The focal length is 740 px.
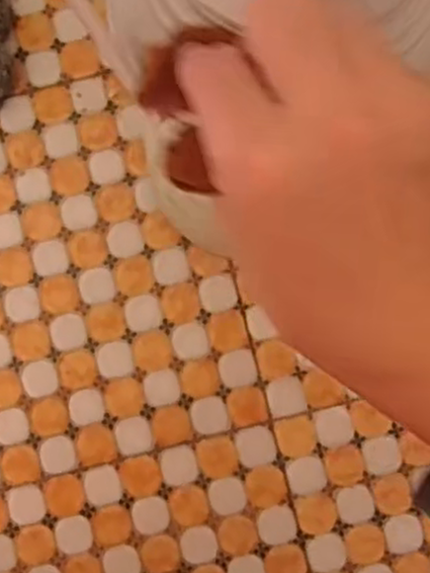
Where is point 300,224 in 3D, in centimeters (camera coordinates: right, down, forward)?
(2.4, -1.7, 20.7)

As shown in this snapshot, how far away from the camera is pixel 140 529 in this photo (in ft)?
1.845

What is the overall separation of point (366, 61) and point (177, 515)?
0.432 metres

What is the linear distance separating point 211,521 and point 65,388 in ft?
0.492

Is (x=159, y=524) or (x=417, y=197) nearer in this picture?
(x=417, y=197)

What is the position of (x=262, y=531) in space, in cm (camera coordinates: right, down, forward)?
(3.6, 18.6, 56.4)

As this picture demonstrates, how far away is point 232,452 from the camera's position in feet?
1.863

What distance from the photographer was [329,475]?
1.846 ft

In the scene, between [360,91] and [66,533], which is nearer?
[360,91]

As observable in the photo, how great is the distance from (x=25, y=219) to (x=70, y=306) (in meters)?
0.078

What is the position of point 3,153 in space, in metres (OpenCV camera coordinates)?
(-0.168, -0.106, 0.588)

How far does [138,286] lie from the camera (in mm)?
577

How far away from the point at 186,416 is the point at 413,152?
1.295ft

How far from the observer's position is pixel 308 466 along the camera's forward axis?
564 millimetres

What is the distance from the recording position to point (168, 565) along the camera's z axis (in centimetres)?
56.0

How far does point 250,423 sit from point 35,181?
0.833ft

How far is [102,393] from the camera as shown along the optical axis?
22.45 inches

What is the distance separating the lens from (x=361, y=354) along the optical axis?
9.00 inches

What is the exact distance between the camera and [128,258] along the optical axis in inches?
22.75

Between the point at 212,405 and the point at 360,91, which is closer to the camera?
the point at 360,91

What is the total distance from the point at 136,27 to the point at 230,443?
35.8 cm
